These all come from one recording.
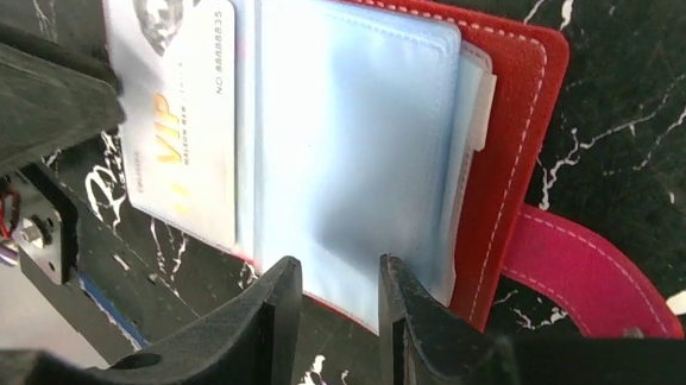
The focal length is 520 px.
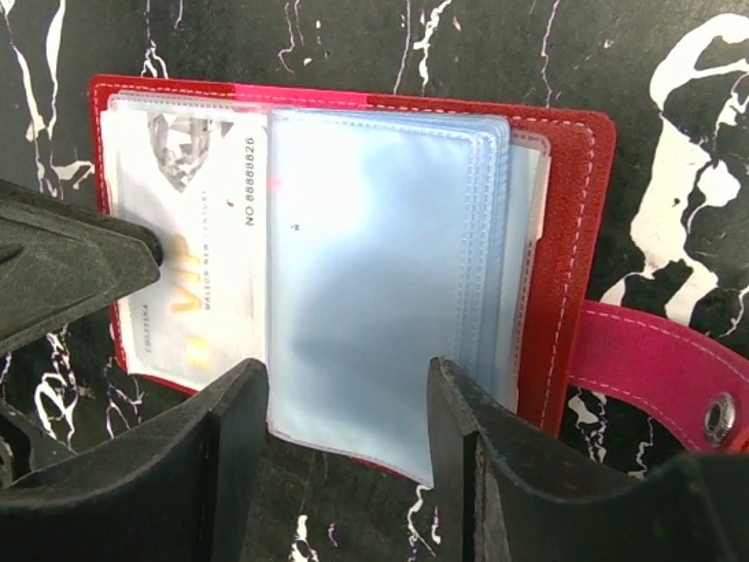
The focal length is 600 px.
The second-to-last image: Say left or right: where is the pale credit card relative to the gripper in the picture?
left
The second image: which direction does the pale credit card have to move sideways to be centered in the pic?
right
